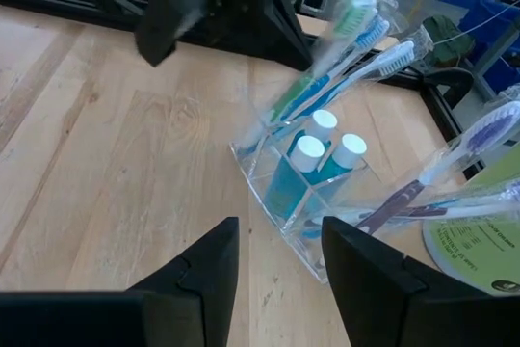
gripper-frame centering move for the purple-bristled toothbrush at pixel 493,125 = Right 4.4 inches, up 1.0 inches.
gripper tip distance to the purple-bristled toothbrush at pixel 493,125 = 5.0 inches.
